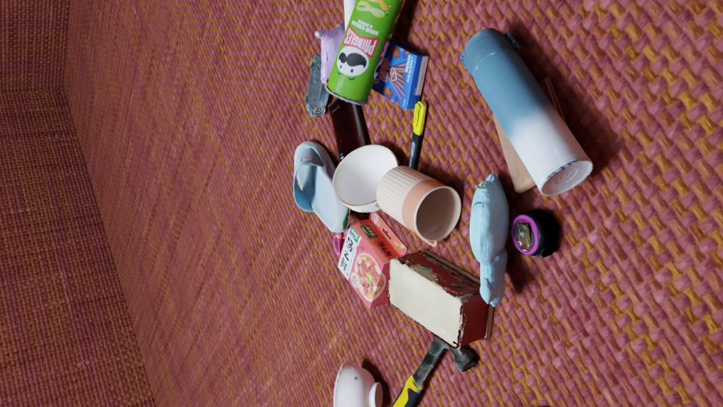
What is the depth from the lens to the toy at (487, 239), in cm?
87.0
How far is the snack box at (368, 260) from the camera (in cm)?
115.7
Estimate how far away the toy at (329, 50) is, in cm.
114.7
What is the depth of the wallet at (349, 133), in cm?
118.8
